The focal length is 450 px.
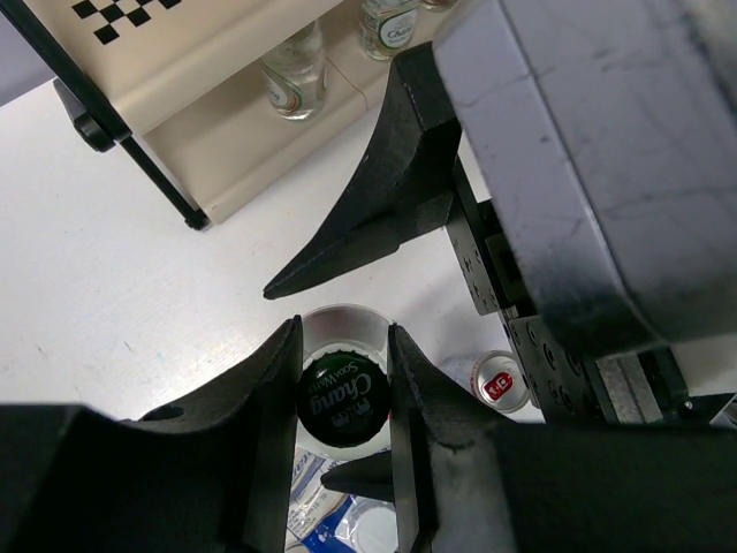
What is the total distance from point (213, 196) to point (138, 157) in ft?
0.270

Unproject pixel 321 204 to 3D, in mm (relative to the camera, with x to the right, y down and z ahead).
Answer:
(-52, -87, 527)

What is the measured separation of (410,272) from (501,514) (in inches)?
19.44

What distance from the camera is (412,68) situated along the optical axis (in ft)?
0.315

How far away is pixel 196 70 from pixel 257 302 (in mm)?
257

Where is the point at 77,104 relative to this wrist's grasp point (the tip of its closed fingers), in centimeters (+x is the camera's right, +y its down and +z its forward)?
(-18.5, -13.4, 14.6)

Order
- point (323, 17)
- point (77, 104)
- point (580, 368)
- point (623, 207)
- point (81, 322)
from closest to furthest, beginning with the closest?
point (623, 207) < point (580, 368) < point (77, 104) < point (81, 322) < point (323, 17)

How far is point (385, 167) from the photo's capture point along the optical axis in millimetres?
124

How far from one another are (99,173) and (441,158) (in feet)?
1.692

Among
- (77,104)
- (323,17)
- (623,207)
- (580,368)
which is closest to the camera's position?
(623,207)

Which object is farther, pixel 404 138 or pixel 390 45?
pixel 390 45

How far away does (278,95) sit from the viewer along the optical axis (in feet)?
1.524

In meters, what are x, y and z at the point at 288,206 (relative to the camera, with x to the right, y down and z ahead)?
(-0.091, -0.084, 0.522)

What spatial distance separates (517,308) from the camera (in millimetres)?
135

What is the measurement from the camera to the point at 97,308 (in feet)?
1.571

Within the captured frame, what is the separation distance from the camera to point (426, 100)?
0.314 feet

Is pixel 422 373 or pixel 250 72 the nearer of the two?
pixel 422 373

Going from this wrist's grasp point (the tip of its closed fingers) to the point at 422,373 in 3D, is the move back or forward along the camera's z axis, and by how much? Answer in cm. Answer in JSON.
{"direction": "back", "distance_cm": 4.5}

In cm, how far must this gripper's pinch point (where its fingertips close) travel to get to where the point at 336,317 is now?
2.3

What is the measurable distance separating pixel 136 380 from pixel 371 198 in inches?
17.08

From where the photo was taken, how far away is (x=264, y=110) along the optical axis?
0.515 m

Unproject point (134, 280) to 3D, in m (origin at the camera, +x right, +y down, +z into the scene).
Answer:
(-0.254, 0.001, 0.488)

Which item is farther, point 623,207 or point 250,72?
point 250,72

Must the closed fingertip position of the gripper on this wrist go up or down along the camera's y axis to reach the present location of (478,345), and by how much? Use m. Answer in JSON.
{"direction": "down", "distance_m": 0.057}

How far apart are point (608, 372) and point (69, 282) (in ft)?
1.767

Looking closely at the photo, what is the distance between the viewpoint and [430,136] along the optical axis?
99 millimetres

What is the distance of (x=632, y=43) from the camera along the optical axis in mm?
37
